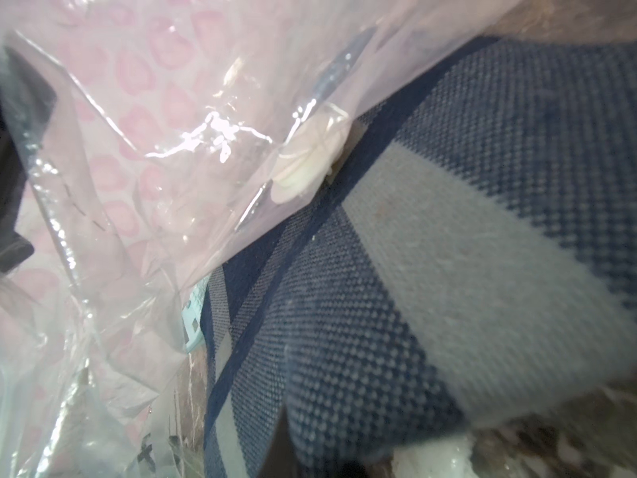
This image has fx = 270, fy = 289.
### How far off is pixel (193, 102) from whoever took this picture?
40.3cm

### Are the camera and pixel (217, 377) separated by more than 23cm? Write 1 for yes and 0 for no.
0

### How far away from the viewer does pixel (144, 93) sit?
41.7cm

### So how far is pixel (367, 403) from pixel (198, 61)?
47.6cm

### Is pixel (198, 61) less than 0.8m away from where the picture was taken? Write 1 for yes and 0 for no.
1

